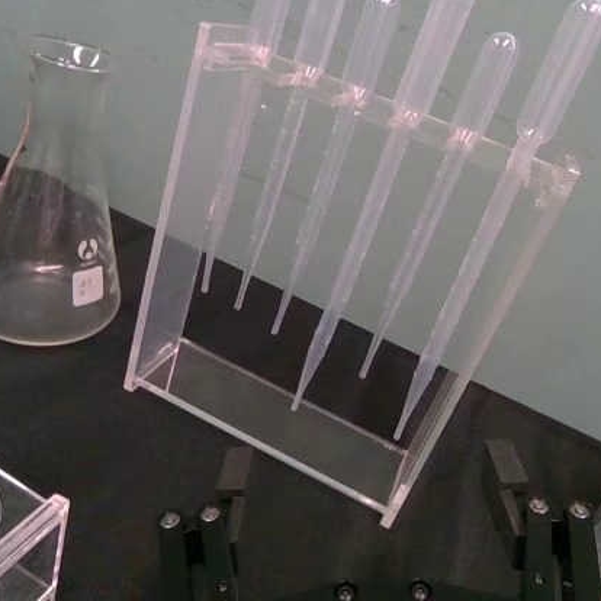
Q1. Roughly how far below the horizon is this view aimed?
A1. ~30°

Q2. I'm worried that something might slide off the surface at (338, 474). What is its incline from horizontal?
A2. ~0°

